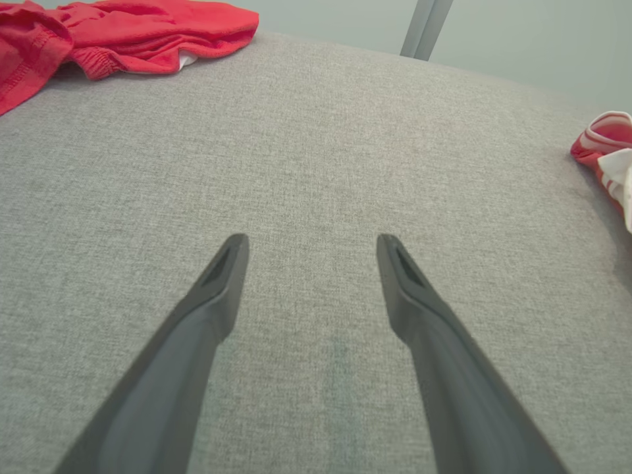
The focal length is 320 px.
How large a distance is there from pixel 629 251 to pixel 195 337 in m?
0.27

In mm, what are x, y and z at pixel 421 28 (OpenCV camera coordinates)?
(215, -424, 640)

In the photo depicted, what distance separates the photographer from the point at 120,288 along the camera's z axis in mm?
136

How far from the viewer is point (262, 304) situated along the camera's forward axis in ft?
0.47

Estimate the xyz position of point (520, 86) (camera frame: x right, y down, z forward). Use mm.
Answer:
(250, -184, 390)

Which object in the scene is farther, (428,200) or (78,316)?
(428,200)

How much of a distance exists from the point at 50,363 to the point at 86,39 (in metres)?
0.22

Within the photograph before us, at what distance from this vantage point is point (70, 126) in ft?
0.62

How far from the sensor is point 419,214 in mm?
192

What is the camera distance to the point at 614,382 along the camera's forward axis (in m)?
0.16

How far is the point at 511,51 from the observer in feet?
2.21

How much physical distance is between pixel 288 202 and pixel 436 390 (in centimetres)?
13.0

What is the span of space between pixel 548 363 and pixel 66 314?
0.707ft

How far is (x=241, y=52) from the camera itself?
294 millimetres

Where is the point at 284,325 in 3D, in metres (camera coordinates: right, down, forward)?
(-0.014, 0.038, 0.141)

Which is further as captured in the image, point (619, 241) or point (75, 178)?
point (619, 241)

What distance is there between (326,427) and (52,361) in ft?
0.35

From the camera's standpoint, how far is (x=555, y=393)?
0.15 meters

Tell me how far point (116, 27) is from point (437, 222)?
0.27m

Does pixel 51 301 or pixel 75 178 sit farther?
pixel 75 178

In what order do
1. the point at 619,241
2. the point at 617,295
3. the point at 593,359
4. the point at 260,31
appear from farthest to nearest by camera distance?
1. the point at 260,31
2. the point at 619,241
3. the point at 617,295
4. the point at 593,359

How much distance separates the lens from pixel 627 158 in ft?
0.67

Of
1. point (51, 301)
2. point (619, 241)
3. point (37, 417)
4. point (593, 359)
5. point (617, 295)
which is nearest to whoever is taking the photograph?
point (37, 417)
